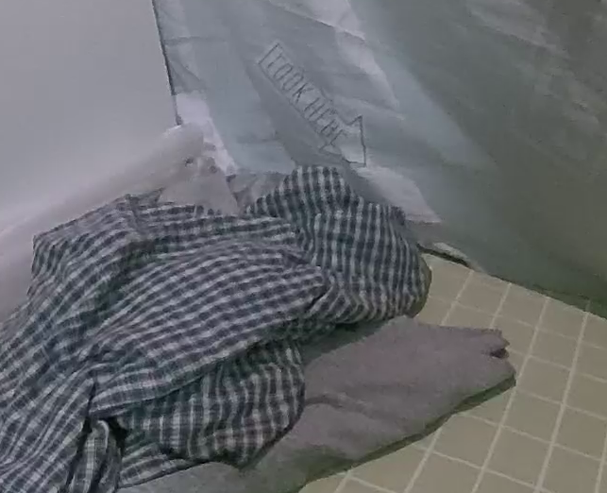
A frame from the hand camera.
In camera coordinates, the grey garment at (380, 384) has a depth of 46.0 cm.
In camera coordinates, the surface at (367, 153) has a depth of 66.3 cm.
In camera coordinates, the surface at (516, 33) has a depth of 51.5 cm.
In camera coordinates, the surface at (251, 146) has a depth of 75.6 cm.
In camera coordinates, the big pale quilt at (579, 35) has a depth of 48.3 cm.
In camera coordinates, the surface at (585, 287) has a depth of 61.5 cm.
